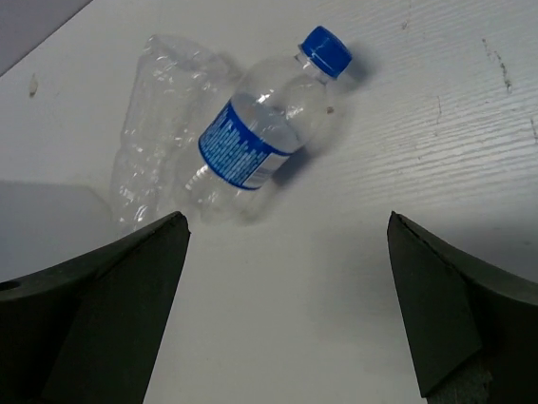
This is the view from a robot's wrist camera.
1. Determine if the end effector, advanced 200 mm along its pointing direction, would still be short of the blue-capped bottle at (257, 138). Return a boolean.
False
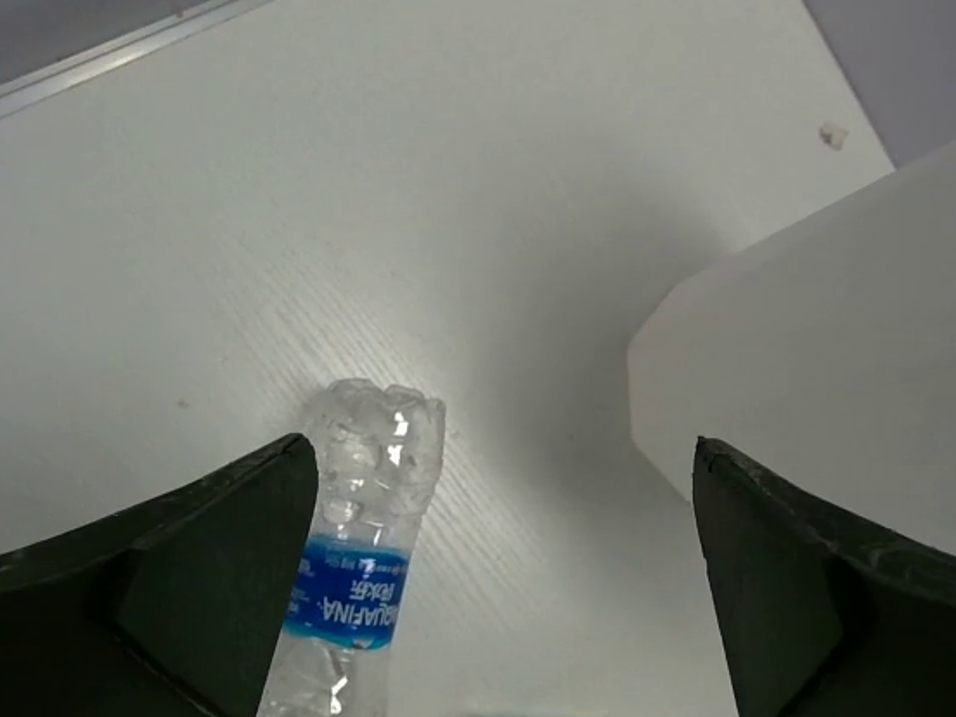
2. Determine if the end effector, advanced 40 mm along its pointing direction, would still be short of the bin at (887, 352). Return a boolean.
True
